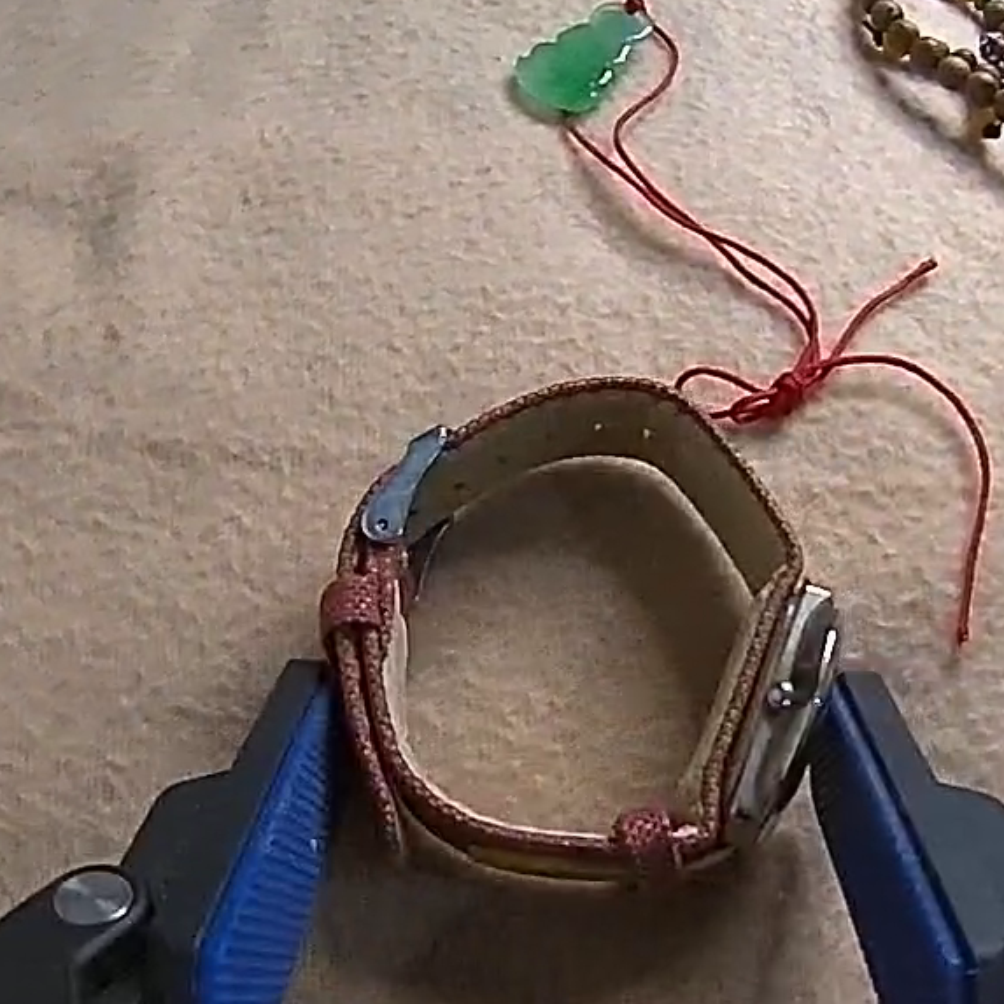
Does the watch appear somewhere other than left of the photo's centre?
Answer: yes
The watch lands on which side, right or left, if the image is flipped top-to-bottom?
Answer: right
